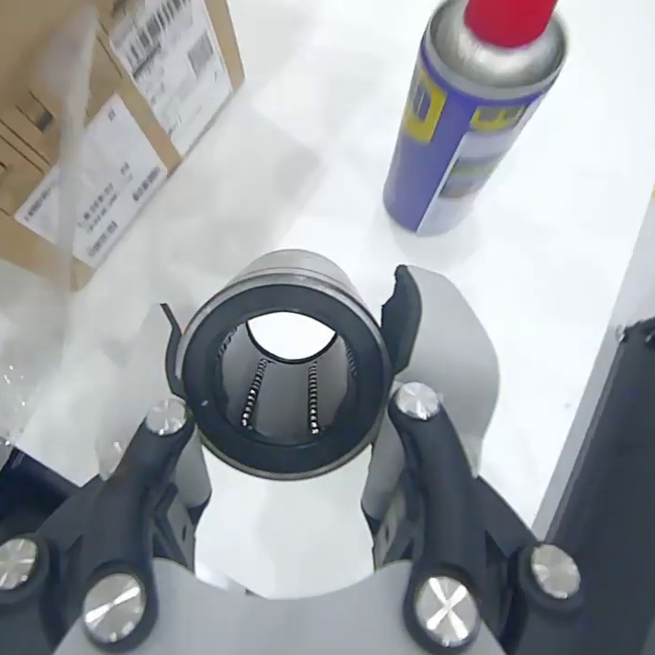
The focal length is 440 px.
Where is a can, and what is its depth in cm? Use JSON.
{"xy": [494, 43], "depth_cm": 17.4}
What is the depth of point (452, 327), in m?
0.10
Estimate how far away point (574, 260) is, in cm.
31.4
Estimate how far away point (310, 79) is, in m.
0.37
